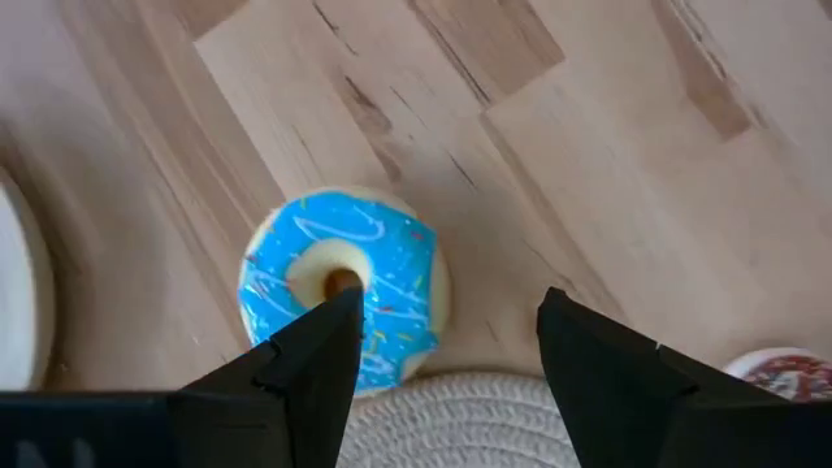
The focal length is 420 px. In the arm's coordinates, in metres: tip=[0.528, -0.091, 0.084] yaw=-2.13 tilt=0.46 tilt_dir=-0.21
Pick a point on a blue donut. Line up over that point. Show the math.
Blue donut: at (328, 216)
Where the gripper would land: (471, 296)
Error right in the image ≈ -0.050 m
Error up in the image ≈ 0.030 m
Image right, in the arm's axes = (cos(yaw), sin(yaw)) = (cos(-2.13), sin(-2.13)) = (-0.531, -0.848)
Image up, in the arm's axes = (-sin(yaw), cos(yaw)) = (0.848, -0.531)
Move = error right * image right + error up * image up = -0.050 * (-0.531, -0.848) + 0.030 * (0.848, -0.531) = (0.052, 0.026) m
Target = tip + move = (0.528, -0.091) + (0.052, 0.026) = (0.580, -0.065) m
Length of the move = sqrt(0.052^2 + 0.026^2) = 0.058 m
Lined up to begin with (within 0.02 m)? 0.058 >= 0.02, so no
